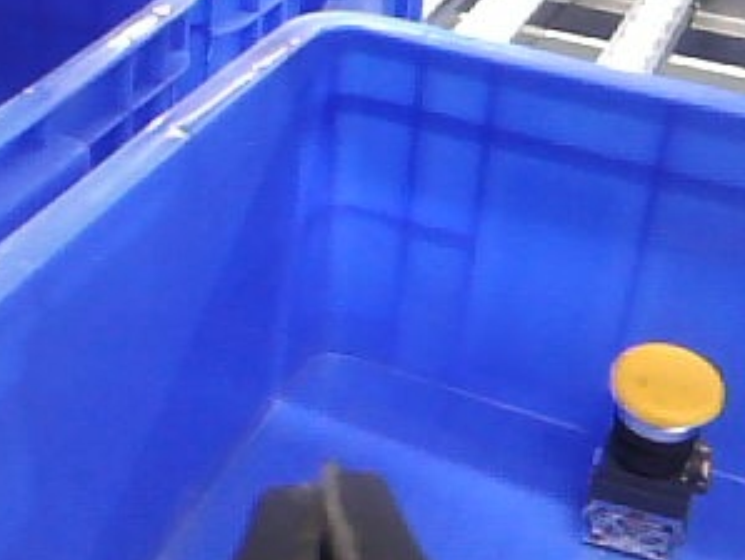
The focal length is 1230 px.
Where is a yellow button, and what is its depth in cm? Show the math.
Position in the image: (666, 383)
Edge pixels: (611, 386), (723, 386)
Size in pixels = 723 - 611 = 112 px
True size ≈ 3.8 cm
Depth = focal length · true size / size in pixels = 1230 · 3.8 / 112 = 41.7 cm
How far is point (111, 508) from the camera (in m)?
0.405
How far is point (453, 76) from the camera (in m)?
0.461
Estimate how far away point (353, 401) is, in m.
0.526
